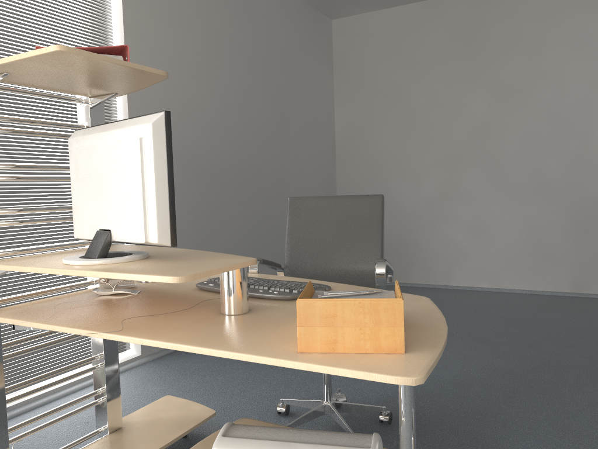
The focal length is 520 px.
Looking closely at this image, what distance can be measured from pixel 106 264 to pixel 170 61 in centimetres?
249

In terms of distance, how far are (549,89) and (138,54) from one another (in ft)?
12.2

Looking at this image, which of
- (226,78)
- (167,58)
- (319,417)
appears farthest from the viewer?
(226,78)

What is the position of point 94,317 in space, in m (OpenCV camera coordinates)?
(-0.59, 0.27, 1.50)

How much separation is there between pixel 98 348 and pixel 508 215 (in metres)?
4.24

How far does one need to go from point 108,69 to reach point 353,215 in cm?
135

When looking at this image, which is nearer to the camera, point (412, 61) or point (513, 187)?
point (513, 187)

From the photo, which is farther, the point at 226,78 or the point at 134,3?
the point at 226,78

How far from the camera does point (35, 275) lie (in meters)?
2.78

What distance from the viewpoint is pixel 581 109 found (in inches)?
187

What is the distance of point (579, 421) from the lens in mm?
2329

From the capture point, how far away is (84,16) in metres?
3.06

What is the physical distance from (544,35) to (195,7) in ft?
10.6

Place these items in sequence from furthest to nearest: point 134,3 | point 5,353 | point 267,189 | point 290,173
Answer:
point 290,173, point 267,189, point 134,3, point 5,353

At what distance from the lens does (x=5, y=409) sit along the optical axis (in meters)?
1.69

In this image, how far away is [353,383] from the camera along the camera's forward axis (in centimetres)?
288

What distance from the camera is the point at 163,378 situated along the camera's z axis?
305 centimetres

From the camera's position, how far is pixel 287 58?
4.99m

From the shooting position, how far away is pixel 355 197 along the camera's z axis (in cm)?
254

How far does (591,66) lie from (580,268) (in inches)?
72.8

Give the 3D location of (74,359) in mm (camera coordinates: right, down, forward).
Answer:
(-1298, 778, 2993)

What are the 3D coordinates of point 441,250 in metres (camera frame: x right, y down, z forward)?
(1.51, 0.27, 5.46)
